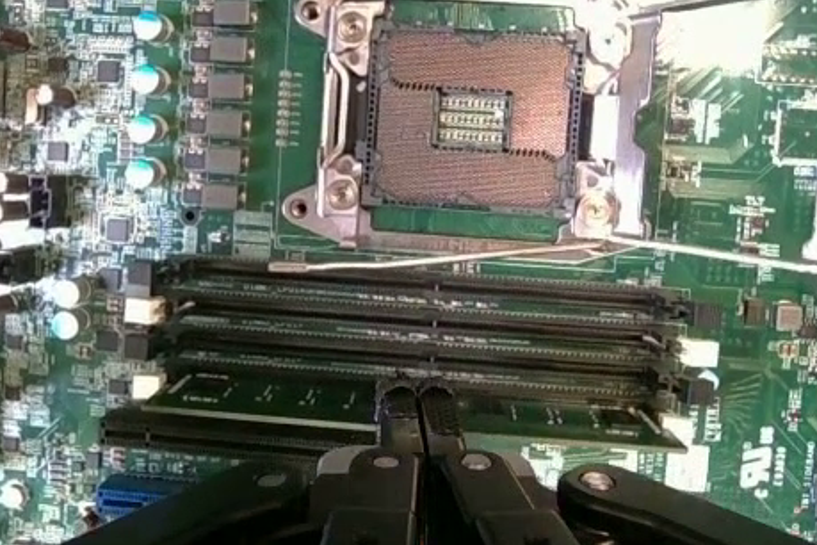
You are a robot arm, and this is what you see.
Operator: Quick check: the empty processor socket wider than 1.4 inches?
Robot: yes
Operator: For this image, determine the depth of the ram. No need to be exact.
Robot: 7 inches
